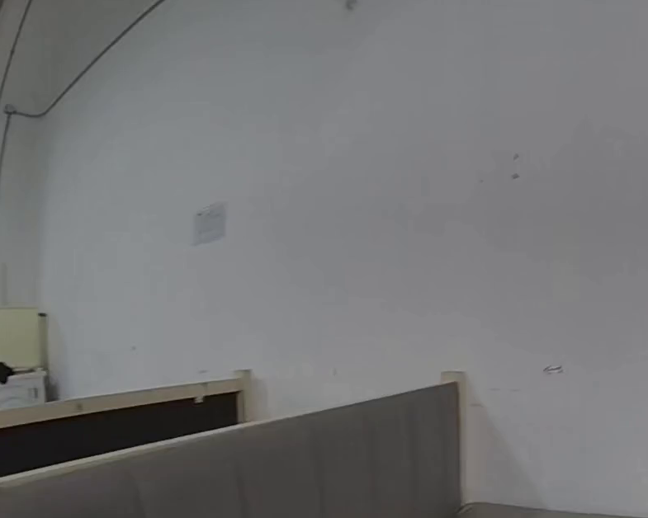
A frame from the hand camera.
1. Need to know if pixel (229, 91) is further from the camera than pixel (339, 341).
Yep
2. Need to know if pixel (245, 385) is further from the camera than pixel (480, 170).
Yep
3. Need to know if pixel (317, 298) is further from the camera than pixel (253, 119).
Nope
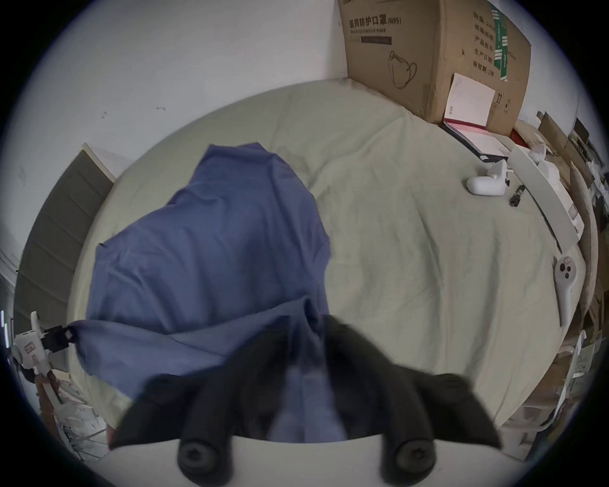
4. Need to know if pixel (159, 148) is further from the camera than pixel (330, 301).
Yep
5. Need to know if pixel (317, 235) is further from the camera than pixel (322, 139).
Nope
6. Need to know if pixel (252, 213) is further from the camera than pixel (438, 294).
Yep
